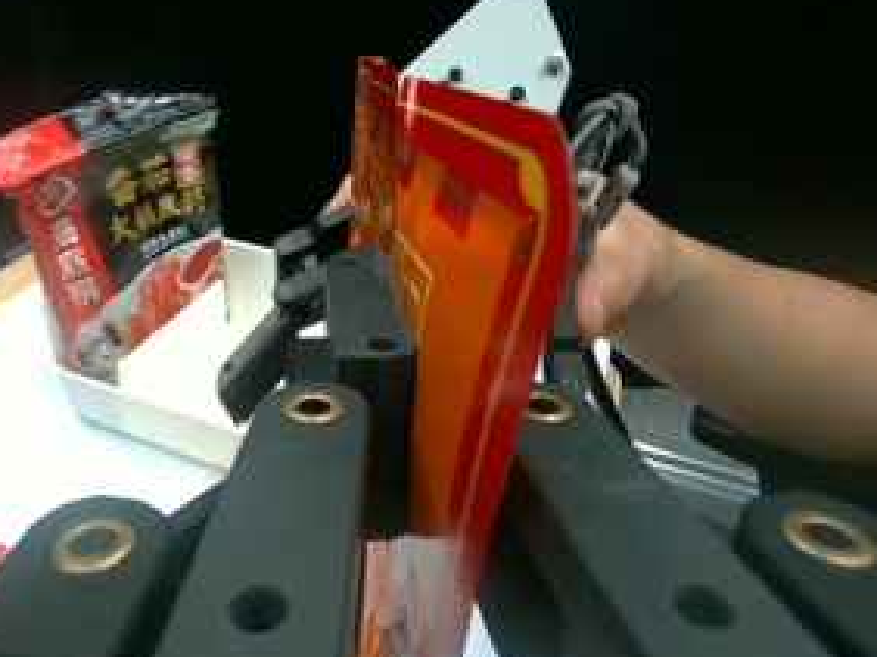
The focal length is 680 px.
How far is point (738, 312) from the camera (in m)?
0.338
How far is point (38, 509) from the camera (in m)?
0.412
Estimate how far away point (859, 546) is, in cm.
5.6
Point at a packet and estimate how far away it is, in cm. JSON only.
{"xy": [101, 172], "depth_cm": 40.8}
